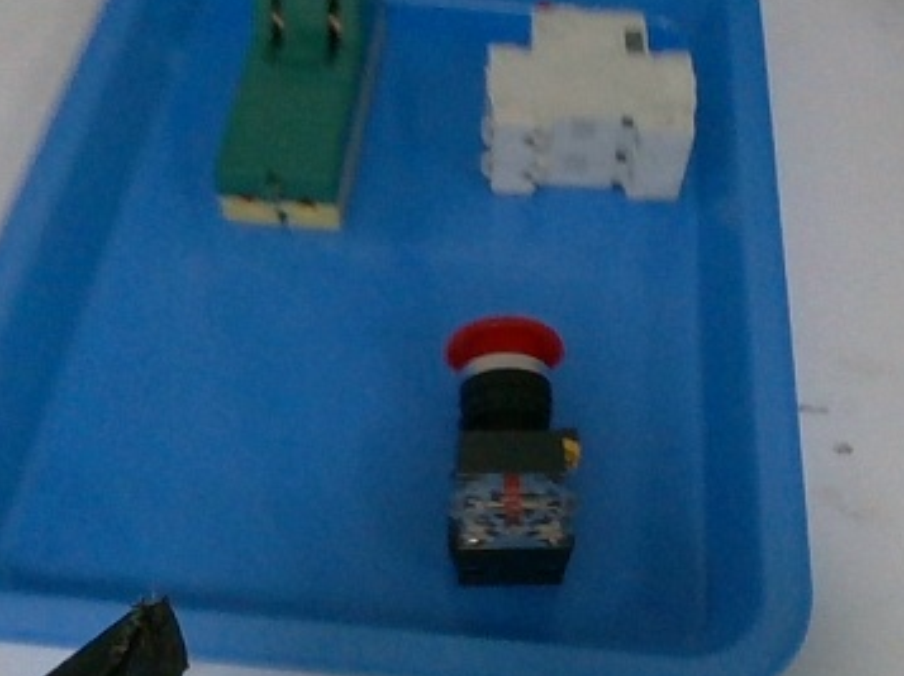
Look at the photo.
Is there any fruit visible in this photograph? No, there is none.
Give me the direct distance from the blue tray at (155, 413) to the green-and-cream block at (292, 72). 5.7 inches
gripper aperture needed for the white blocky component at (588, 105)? 3.0 inches
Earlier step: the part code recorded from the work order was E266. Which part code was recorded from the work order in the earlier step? Part code E266.
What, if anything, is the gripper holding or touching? The gripper does not appear to be holding anything.
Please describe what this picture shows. The picture shows a blue tray on a pale surface containing a green-and-cream block, a white blocky component, and a black component with a red mushroom-shaped button, with a dark pointed tip visible at the lower left.
